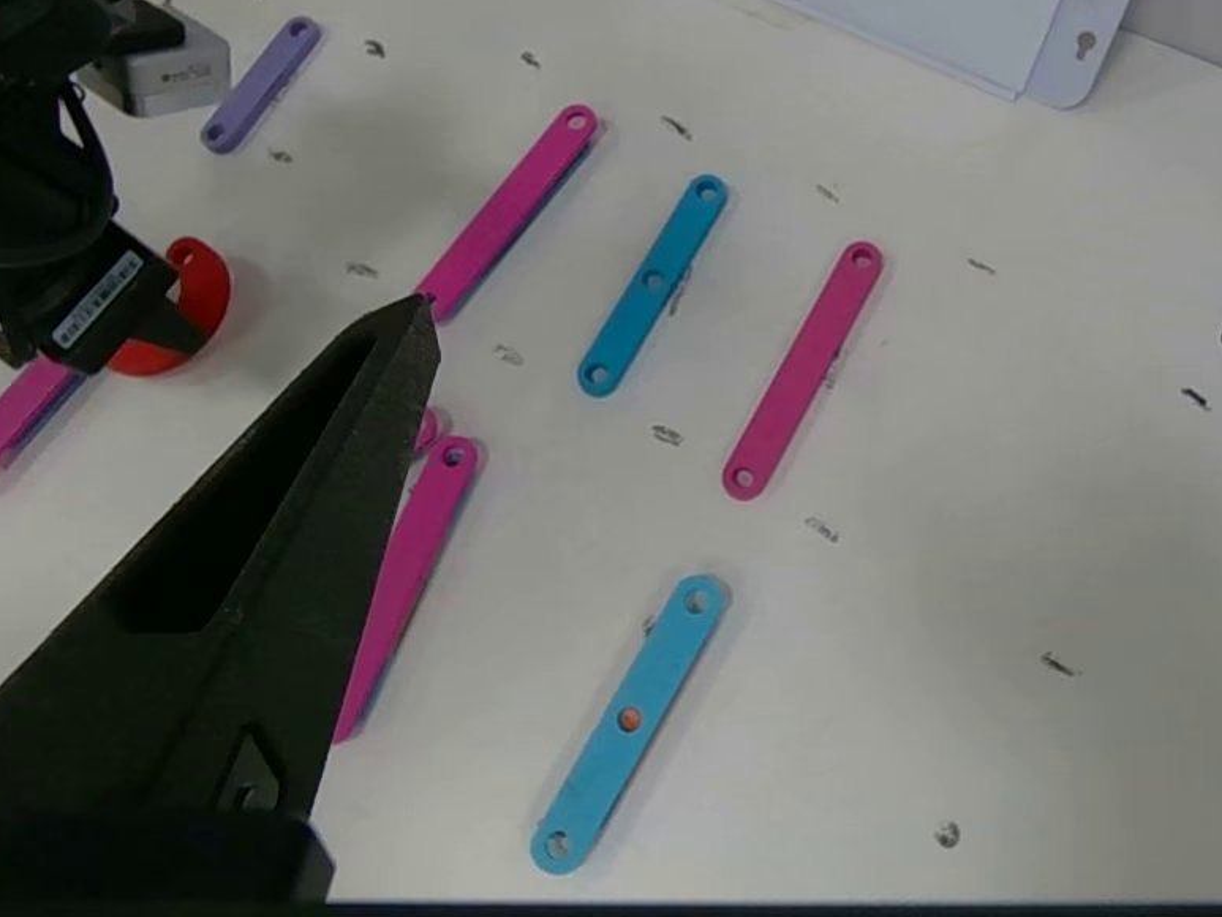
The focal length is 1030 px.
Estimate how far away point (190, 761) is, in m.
0.078
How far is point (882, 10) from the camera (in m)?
0.502
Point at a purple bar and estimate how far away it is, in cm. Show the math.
Location: (263, 84)
Edges: (211, 150), (312, 18)
Size in the image = sqrt((312 - 211)^2 + (150 - 18)^2) = 166 px
Actual size ≈ 8.8 cm
Depth = focal length * actual size / size in the image = 1030 * 8.8 / 166 = 54.6 cm
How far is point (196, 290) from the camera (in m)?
0.470
